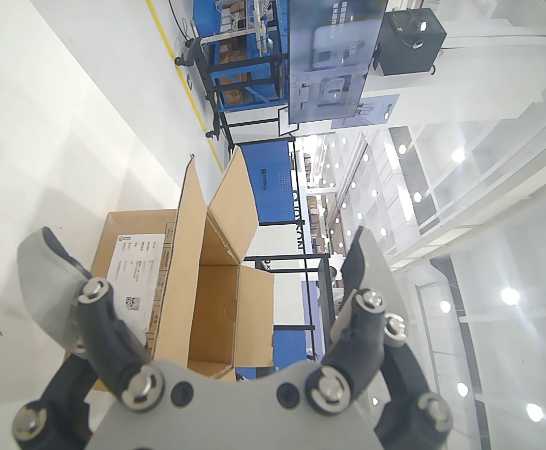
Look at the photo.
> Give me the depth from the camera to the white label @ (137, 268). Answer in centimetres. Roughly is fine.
Its depth is about 31 cm.
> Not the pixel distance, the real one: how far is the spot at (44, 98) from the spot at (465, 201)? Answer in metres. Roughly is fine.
About 5.57 m, straight-line.
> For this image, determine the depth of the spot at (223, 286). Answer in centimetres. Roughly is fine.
Looks like 57 cm.
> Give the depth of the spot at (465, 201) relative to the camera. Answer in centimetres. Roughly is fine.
I'd say 454 cm.
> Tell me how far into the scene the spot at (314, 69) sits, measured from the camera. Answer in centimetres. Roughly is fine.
Roughly 250 cm.
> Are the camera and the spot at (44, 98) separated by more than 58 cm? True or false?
False.
